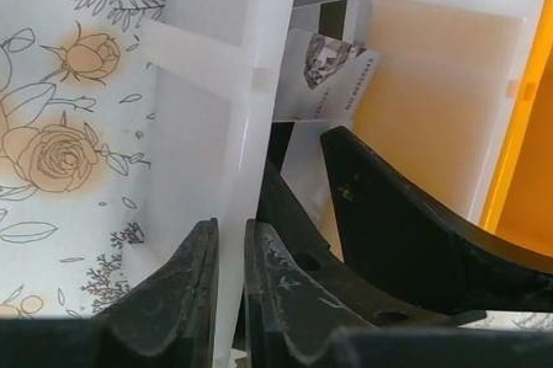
how far r the fingers from the white bin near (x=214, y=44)
Give it in centimeters. No need to be exact. Number only.
5
